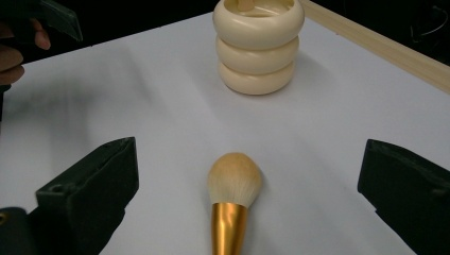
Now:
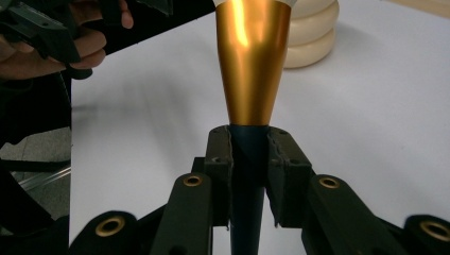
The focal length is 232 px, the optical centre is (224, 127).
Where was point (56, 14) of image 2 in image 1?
out of view
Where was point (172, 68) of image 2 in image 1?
[127, 78]
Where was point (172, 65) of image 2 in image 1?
[128, 74]
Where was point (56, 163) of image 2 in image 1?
out of view
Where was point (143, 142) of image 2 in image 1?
hidden
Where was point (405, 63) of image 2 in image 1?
[353, 103]
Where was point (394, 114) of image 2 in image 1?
[339, 154]
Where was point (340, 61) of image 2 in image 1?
[297, 92]
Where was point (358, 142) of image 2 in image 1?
[305, 182]
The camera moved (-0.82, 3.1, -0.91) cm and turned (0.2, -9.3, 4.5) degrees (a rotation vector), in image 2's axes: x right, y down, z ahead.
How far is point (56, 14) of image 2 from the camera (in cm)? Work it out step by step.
Match in image 1: out of view, so can't triangulate
Depth by eye: about 19.0 cm
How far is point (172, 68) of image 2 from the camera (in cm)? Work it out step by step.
Match in image 1: (127, 78)
Lens distortion: small
With the camera's turn undone = (127, 78) rotated by (-0.2, 9.3, -4.5) degrees = (166, 87)
Disparity in y = 87 - 68 = 19 px
Pixels from centre = 87 - 127 = -40 px
Depth = (focal length * move down - pixels from centre * move ahead) / disparity = (232 * 3.1 - (-40) * (-0.91)) / 19 = (719.2 - 36.4) / 19 = 682.8 / 19 = 35.9 cm
